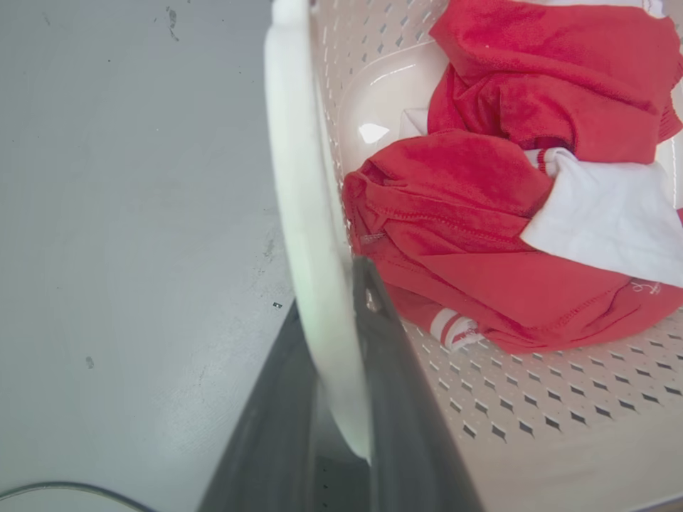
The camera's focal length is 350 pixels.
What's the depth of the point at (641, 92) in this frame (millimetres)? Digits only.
185
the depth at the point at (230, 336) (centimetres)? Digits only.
40.9
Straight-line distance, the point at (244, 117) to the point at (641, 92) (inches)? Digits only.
14.5
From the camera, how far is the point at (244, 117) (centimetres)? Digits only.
40.7
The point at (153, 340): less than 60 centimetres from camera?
Yes
